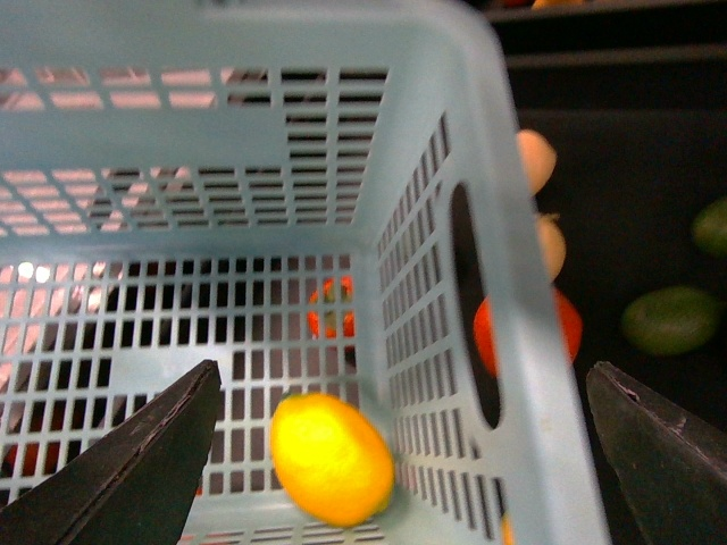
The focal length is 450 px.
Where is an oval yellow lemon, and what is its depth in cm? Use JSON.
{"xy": [332, 459], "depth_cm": 26.5}
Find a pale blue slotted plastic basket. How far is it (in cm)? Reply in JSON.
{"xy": [535, 341], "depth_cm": 15.2}
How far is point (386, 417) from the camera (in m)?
0.322
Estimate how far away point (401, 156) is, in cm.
26.4
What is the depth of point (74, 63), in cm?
20.1
